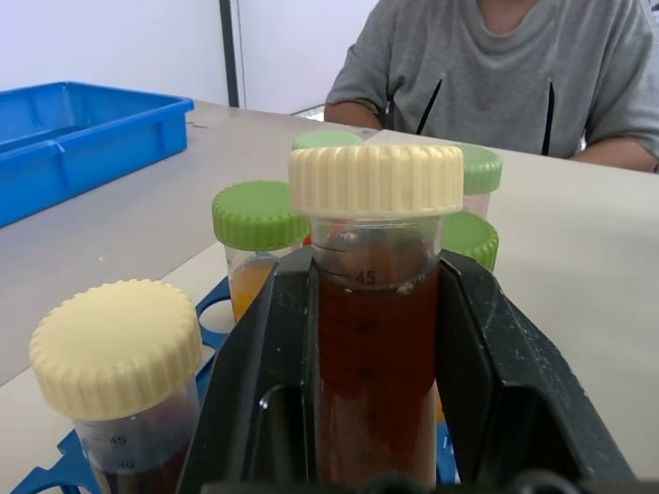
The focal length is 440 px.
The spot at (442, 85) lies at roughly 75.8 centimeters from the camera.
The spot at (223, 49) lies at roughly 108.5 centimeters from the camera.
The spot at (337, 250) lies at roughly 7.7 centimeters from the camera.
The spot at (640, 152) lies at roughly 65.6 centimeters from the camera.
